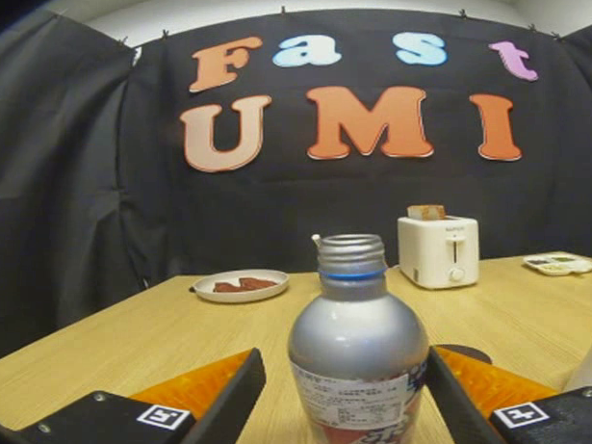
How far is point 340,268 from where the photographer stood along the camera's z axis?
0.124 m

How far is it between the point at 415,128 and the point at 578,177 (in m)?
0.487

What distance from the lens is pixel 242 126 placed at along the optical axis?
749mm

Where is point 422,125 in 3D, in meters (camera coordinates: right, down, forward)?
(0.288, -0.266, 0.668)

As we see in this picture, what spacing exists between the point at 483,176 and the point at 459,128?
145mm

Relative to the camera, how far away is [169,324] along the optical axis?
425 millimetres

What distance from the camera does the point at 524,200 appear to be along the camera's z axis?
63.0 cm

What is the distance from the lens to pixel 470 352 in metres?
0.250

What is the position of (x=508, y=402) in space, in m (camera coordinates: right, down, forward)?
(0.069, 0.068, 0.070)

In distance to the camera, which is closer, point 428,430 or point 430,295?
point 428,430

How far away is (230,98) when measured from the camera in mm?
750

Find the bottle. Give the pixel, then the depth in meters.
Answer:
(357, 366), 0.108 meters

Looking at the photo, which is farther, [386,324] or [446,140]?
[446,140]

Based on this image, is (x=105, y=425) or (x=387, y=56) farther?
(x=387, y=56)

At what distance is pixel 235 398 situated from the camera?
0.331ft

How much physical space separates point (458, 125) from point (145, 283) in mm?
949

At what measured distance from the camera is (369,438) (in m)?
0.115

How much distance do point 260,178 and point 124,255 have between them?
47.1cm
